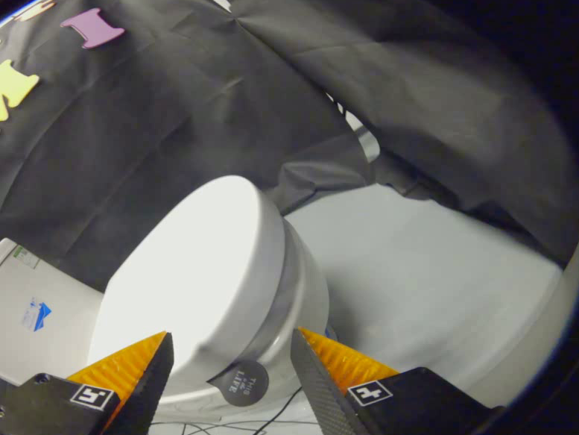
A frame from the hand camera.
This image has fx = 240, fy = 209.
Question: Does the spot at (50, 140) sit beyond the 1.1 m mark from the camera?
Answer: no

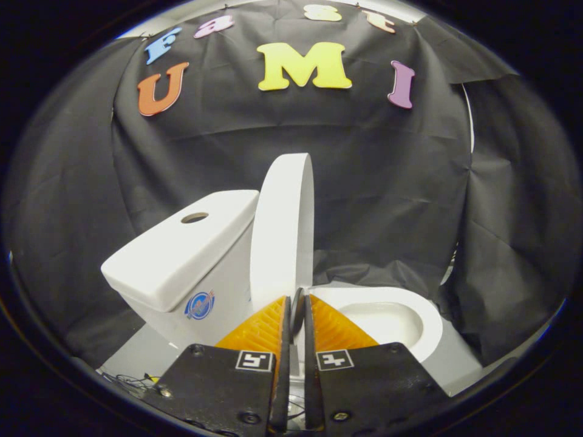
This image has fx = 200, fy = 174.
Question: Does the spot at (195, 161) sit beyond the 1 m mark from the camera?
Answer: no

